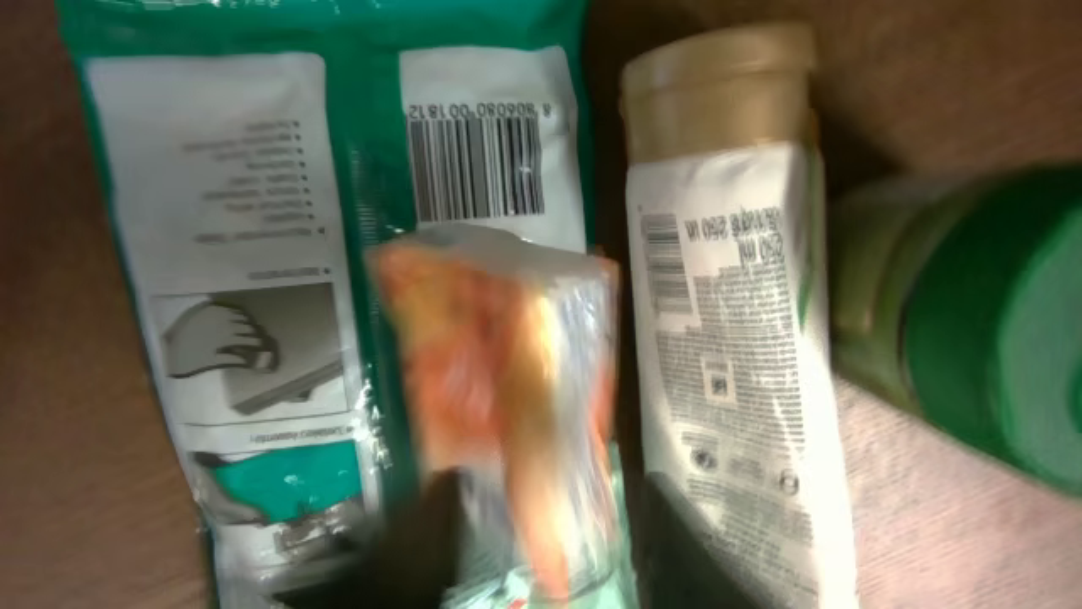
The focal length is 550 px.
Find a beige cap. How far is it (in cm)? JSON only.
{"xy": [719, 93], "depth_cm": 12.3}
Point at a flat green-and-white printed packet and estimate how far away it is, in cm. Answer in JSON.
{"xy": [237, 254], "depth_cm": 15.2}
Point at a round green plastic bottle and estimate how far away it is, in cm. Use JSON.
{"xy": [964, 322], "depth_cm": 10.3}
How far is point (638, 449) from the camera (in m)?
0.183
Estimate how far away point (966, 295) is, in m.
0.103
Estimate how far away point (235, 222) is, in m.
0.151
